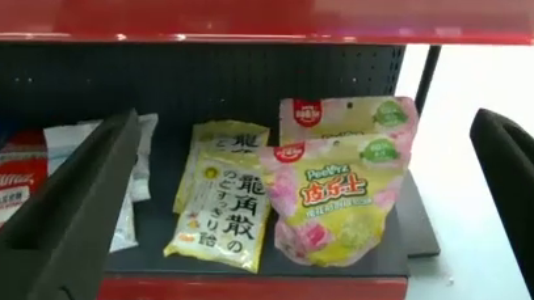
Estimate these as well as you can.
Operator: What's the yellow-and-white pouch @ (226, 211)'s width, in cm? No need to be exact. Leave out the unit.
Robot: 12
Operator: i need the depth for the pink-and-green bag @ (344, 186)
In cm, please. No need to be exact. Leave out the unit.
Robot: 52
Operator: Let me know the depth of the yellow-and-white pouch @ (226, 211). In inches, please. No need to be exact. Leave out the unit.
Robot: 25
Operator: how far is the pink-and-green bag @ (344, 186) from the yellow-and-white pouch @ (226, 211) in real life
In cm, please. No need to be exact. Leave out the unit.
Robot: 20
